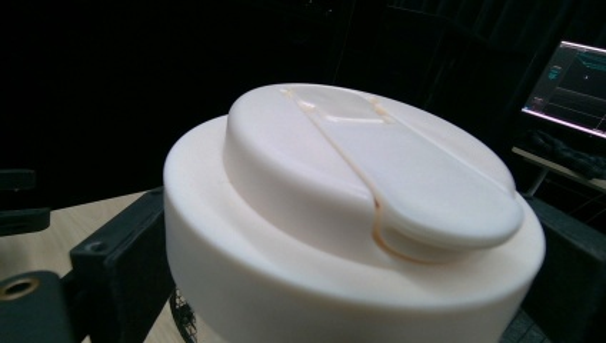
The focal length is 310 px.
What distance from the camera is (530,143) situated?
1.283 metres

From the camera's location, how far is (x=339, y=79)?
161.9 centimetres

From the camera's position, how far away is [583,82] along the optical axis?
143.1cm

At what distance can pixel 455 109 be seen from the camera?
1.682 metres

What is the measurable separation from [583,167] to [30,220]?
1589 mm

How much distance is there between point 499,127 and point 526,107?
267 millimetres

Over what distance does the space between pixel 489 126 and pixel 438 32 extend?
19.80 inches

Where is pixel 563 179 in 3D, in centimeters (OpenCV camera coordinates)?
(139.7, 4.3, 164.8)

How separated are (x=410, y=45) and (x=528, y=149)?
2.286ft

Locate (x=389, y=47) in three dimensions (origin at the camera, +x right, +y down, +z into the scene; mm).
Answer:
(435, -618, 1549)

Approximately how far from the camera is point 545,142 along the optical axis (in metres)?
1.247

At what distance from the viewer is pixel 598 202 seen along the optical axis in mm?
1626

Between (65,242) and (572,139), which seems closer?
(65,242)

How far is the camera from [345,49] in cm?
154.8

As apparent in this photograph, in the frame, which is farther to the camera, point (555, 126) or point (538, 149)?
point (555, 126)

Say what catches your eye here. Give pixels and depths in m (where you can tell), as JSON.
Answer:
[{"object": "white lid", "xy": [358, 215]}, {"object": "monitor", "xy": [576, 86], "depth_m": 1.449}]

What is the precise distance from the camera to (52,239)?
42.5 cm

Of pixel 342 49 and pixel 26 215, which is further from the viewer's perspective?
pixel 342 49
